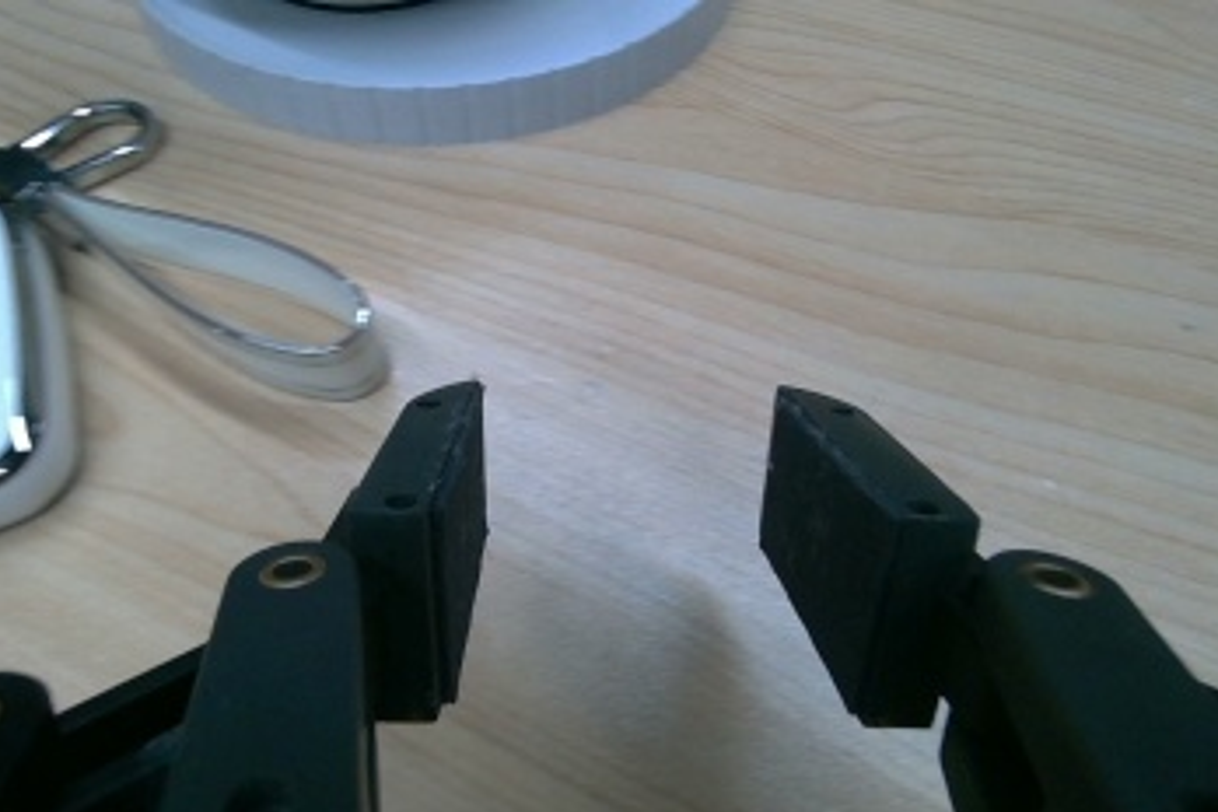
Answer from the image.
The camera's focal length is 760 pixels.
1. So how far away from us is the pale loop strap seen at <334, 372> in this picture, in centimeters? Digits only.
13.3
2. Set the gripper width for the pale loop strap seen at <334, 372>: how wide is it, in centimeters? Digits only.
2.1
